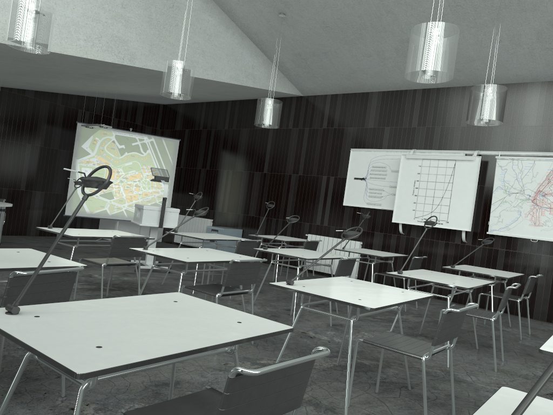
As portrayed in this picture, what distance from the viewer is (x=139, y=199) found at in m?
9.71

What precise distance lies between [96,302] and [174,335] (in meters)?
0.50

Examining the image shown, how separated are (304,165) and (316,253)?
379cm

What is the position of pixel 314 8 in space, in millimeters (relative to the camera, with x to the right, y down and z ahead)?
(519, -2749, 6617)

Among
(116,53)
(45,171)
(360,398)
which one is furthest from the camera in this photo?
(45,171)

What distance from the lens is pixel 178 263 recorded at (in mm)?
4007

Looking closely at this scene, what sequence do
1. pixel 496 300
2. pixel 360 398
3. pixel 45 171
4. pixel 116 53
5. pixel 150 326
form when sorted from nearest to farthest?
pixel 150 326, pixel 360 398, pixel 116 53, pixel 496 300, pixel 45 171

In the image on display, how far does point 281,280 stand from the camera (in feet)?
24.1

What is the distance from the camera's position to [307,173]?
29.0 ft

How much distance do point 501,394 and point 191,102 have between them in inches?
403

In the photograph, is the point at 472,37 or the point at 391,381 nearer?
the point at 391,381

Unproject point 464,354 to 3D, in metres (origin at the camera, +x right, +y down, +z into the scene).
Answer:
(1.68, 1.31, 4.29)

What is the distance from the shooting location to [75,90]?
8.97 meters

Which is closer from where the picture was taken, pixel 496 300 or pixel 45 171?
pixel 496 300

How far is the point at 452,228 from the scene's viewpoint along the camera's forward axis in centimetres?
694

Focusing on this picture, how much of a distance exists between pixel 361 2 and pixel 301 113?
9.90ft

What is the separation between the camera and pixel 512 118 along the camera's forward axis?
268 inches

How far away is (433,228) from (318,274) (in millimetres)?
2210

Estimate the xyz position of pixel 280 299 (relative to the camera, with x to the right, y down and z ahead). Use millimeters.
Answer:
(49, 1120, 5823)

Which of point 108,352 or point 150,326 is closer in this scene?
point 108,352

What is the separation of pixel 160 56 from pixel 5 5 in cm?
196

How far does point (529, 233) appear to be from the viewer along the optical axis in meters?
6.48

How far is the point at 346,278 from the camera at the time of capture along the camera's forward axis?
3519mm
